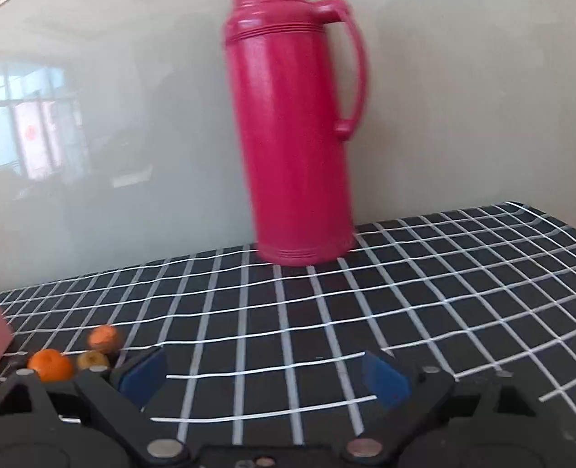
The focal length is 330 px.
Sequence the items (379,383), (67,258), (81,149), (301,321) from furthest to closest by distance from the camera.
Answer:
1. (67,258)
2. (81,149)
3. (301,321)
4. (379,383)

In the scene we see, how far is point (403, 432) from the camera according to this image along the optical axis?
5.8 cm

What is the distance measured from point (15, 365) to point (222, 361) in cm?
24.9

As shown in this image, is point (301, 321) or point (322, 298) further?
point (322, 298)

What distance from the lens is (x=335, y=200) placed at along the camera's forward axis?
1.297ft

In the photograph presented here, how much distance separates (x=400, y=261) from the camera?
38.3 centimetres

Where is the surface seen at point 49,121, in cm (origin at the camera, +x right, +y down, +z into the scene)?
(-37.1, -19.1, 41.9)

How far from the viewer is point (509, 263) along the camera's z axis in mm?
338

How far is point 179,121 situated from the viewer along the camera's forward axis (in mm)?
451

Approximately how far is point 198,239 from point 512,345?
437 mm

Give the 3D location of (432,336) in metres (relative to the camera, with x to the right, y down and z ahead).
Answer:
(0.121, 0.082, 0.255)

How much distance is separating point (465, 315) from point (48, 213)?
0.60 m

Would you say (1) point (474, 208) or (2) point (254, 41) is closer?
(2) point (254, 41)

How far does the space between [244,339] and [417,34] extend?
0.50 meters

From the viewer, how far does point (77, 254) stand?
1.613 ft

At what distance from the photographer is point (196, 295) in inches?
14.49

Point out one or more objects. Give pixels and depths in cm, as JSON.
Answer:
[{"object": "flask", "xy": [297, 121], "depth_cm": 35.7}]

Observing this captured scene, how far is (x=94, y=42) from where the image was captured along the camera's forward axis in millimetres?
391
